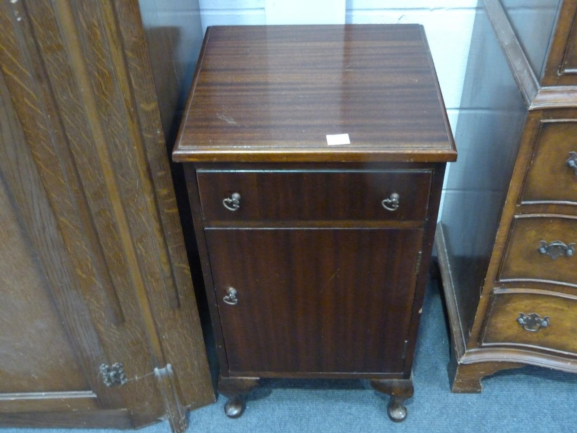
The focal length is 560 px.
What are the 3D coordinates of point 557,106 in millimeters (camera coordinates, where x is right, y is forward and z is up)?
(385, 803, 157)

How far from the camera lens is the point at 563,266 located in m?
1.01

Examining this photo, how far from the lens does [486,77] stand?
1.07 m

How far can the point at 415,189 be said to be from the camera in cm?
84

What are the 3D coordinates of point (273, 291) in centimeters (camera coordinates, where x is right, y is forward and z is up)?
(-3, 100, -13)

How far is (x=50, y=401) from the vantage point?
3.81 ft

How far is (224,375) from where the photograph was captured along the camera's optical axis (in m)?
1.17

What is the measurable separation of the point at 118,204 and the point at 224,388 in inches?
20.2

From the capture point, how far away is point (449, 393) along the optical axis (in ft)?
4.28

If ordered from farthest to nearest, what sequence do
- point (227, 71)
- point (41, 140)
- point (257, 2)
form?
point (257, 2), point (227, 71), point (41, 140)

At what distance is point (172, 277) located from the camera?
1.01 m

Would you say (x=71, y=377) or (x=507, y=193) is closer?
(x=507, y=193)

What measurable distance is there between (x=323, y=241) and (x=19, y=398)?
0.74 metres

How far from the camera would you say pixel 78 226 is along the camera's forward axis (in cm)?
90

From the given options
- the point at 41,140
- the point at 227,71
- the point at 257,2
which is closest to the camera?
the point at 41,140

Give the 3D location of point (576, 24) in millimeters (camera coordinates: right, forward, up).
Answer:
(381, 742, 254)

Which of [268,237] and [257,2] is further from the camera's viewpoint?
[257,2]

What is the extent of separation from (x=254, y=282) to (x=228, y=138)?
0.28 m

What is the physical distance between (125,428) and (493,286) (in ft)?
2.75

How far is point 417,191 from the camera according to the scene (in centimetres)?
84

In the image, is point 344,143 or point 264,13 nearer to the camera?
point 344,143

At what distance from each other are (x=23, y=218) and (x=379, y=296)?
607 millimetres

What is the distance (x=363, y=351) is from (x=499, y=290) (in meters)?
0.29
